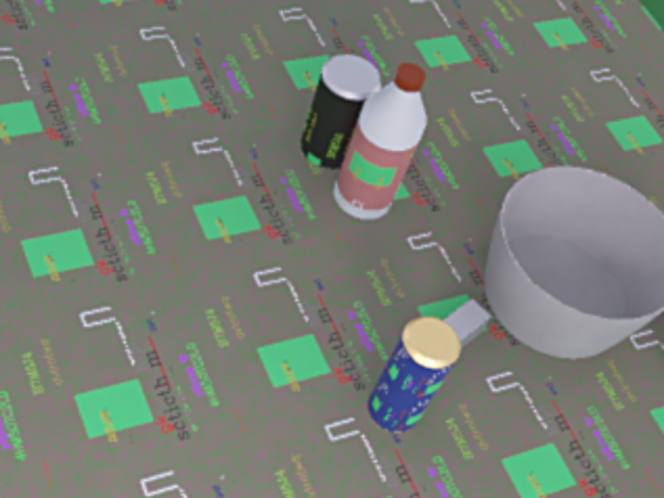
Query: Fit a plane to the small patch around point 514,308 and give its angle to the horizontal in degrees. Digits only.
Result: 79
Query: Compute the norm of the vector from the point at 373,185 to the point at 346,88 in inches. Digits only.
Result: 4.2
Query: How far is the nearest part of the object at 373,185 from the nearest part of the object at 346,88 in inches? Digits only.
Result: 0.3
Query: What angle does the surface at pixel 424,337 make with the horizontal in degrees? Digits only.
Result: 0
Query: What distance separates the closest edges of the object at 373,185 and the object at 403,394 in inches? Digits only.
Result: 8.4
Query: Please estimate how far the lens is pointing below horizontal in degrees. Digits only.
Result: 50
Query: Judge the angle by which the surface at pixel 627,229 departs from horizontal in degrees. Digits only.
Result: 80
